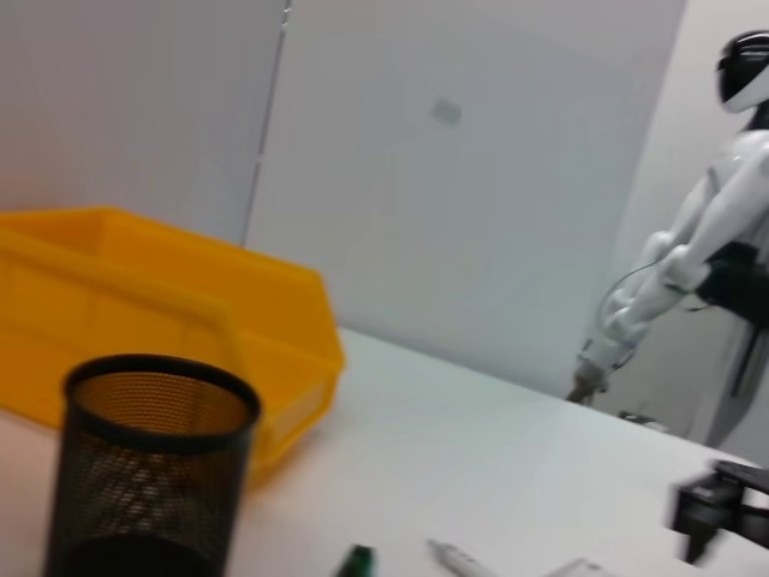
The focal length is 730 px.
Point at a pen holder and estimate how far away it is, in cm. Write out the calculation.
Position in the image: (150, 482)
Opposite edges: (59, 461), (243, 481)
Size in pixels = sqrt((243 - 59)^2 + (481 - 461)^2) = 185 px
Actual size ≈ 7.3 cm
Distance = focal length * actual size / size in pixels = 730 * 7.3 / 185 = 28.8 cm
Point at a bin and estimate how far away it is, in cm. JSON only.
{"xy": [158, 313], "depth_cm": 41.1}
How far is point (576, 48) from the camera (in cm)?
74.0
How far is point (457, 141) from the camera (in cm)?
78.2
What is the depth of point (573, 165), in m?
0.761
